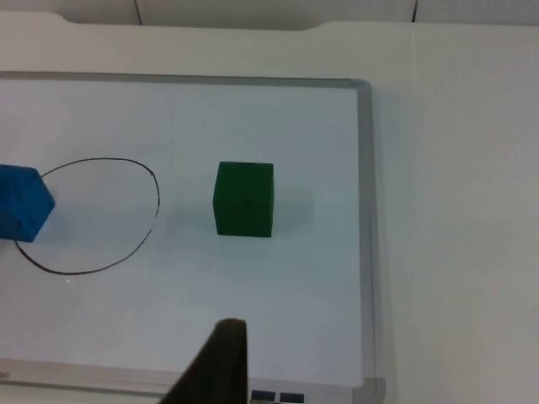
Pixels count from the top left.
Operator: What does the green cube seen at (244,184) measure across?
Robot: approximately 5.0 cm
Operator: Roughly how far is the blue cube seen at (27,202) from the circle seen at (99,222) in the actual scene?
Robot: approximately 6.5 cm
